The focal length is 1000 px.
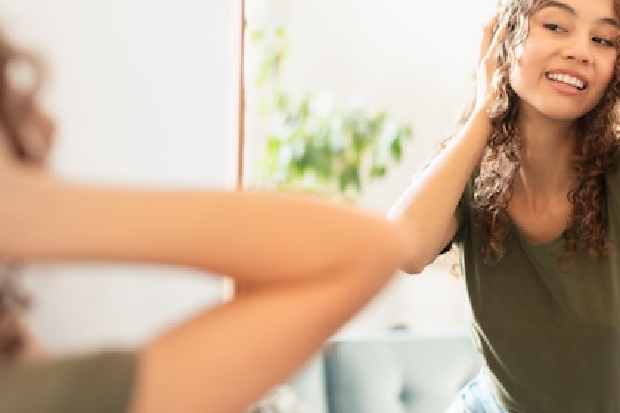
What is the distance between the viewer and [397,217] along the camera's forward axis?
1182 mm

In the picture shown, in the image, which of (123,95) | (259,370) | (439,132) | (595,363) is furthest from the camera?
(123,95)

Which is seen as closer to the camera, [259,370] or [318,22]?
[259,370]

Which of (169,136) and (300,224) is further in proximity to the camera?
(169,136)

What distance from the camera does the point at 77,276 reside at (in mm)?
3039

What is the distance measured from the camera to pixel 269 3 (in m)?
1.49

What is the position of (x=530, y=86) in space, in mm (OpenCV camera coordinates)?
(271, -147, 1239)

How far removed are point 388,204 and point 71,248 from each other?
88 cm

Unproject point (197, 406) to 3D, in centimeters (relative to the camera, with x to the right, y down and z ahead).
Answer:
(-7, 12, 59)

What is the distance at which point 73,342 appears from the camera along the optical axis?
117 inches

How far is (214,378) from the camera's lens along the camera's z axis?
23.5 inches

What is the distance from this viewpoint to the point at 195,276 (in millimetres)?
3116

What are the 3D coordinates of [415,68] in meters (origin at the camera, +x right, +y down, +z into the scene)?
(0.15, -0.20, 1.43)

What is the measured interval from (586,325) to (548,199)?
0.16 meters

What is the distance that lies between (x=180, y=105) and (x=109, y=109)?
22cm

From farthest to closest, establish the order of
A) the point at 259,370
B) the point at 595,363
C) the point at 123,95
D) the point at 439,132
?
1. the point at 123,95
2. the point at 439,132
3. the point at 595,363
4. the point at 259,370

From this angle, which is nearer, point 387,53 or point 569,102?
point 569,102

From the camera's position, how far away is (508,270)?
1.22m

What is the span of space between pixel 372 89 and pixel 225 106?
1713mm

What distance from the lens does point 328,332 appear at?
0.65m

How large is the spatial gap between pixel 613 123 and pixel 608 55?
9 cm

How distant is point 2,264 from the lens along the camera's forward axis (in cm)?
65

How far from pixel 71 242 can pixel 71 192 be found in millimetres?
28
